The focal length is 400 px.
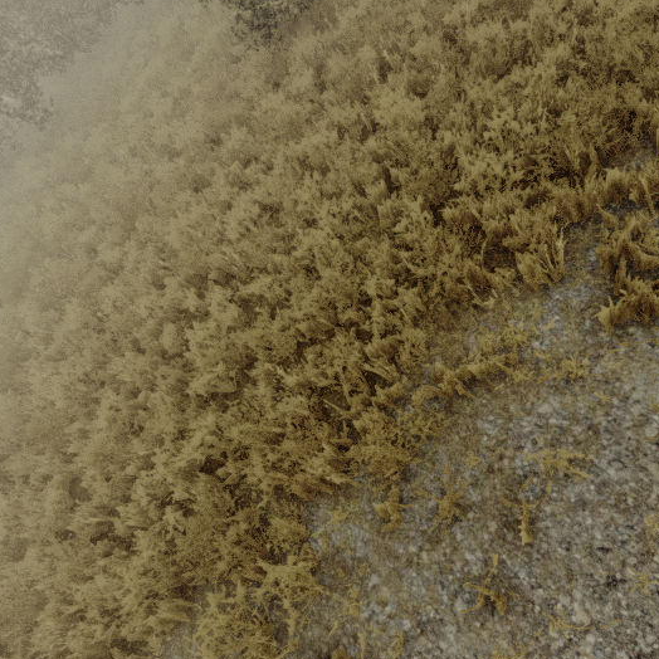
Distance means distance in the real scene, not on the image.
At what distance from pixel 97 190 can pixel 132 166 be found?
3.57ft

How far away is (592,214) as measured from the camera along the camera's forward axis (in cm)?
376

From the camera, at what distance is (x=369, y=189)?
5208 millimetres

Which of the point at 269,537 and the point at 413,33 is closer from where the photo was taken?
the point at 269,537

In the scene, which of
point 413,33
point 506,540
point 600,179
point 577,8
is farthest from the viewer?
point 413,33

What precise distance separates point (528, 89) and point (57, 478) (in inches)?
306

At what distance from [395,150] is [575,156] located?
2226mm

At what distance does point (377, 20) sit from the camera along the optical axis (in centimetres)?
620

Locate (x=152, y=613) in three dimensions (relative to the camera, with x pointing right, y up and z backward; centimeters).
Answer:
(-184, -297, -440)

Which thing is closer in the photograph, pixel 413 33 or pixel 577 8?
pixel 577 8

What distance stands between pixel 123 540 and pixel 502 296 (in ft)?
17.0

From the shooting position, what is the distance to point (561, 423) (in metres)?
3.13

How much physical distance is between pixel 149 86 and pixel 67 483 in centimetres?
933

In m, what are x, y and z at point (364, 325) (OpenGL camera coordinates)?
(0.42, 0.06, -4.70)

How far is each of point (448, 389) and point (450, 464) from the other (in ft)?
2.11

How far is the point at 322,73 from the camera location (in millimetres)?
7508

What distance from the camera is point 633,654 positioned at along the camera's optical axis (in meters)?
2.44

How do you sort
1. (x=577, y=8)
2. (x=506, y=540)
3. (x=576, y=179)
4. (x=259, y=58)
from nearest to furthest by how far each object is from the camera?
(x=506, y=540) → (x=576, y=179) → (x=577, y=8) → (x=259, y=58)

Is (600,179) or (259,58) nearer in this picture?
(600,179)

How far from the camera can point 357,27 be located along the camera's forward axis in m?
6.89

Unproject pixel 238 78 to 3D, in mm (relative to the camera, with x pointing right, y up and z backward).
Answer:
(-1931, 5413, -8713)

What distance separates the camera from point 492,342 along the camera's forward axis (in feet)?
11.9

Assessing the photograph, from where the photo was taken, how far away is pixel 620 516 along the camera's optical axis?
273 cm
